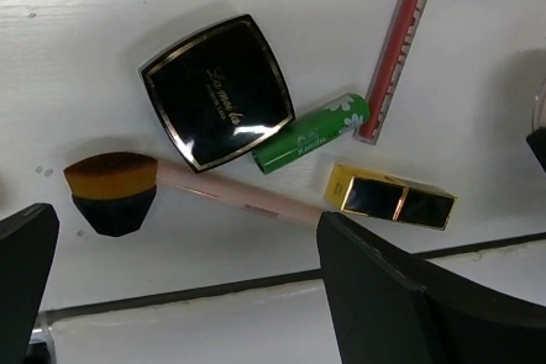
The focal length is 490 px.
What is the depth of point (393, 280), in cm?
9.0
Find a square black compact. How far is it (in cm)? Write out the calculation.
Location: (219, 94)
Endpoints: (190, 35), (248, 151)
Apparent span = √((248 − 190)² + (151 − 35)²) = 130 px
Physical span ≈ 6.6 cm
Distance = focal length × physical span / apparent span = 490 × 6.6 / 130 = 24.9 cm
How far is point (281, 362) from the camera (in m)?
0.32
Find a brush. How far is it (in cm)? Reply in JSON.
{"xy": [114, 184], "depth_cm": 24.0}
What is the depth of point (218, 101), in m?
0.24
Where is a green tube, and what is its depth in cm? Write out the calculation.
Location: (311, 131)
Endpoints: (256, 161), (366, 102)
Apparent span = √((366 − 256)² + (161 − 102)²) = 125 px
Physical span ≈ 7.0 cm
Distance = focal length × physical span / apparent span = 490 × 7.0 / 125 = 27.4 cm
